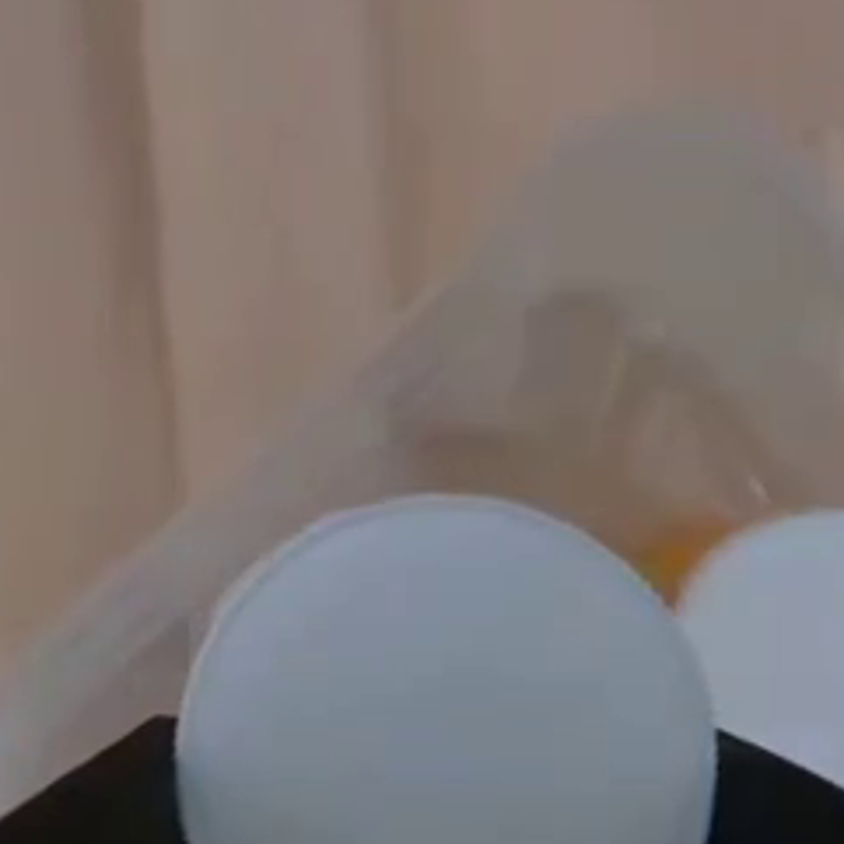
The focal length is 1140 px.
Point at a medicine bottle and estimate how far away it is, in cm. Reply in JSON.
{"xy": [443, 758], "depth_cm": 9.3}
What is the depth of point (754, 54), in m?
0.23
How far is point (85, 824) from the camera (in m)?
0.08
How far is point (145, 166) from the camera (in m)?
0.24
